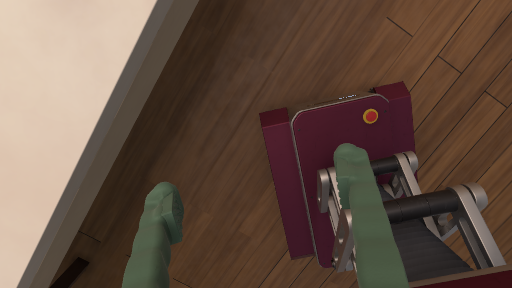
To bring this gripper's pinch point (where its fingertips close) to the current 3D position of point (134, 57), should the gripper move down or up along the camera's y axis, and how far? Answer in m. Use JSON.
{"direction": "up", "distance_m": 0.141}

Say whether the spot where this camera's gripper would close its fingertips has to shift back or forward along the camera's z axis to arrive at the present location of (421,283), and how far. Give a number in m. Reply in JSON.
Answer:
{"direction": "forward", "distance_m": 0.182}

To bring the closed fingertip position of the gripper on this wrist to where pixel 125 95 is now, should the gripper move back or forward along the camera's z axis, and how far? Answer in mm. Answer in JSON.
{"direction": "forward", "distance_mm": 246}

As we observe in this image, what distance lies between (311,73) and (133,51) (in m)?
0.851

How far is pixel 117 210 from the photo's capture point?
1.260 meters

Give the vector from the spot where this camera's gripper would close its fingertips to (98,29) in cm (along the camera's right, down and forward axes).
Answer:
(-20.3, -17.0, 17.7)

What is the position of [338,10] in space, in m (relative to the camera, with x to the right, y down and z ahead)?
(0.315, -0.510, 1.038)

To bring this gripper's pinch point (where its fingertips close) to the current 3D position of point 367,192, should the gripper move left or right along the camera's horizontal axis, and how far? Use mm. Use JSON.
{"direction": "right", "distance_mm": 46}

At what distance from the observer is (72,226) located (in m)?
0.549

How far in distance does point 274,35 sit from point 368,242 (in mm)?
1078

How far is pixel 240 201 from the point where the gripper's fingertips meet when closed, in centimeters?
110.6

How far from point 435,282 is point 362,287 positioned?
37.3cm

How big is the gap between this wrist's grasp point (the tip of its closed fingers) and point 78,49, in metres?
0.330

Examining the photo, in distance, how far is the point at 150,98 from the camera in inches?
44.29

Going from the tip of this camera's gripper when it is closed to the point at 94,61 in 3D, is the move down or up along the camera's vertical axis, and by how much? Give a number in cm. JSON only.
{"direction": "up", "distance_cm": 13.2}

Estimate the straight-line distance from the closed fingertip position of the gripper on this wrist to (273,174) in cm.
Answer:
83.5

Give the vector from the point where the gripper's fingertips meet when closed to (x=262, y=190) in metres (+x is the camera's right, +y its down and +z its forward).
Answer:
(0.029, 0.188, 1.062)

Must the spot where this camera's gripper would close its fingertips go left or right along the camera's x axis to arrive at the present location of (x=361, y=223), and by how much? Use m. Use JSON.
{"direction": "right", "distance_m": 0.036}

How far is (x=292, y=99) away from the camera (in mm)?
1127

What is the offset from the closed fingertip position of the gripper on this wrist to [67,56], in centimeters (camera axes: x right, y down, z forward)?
(-24.8, -13.8, 18.5)
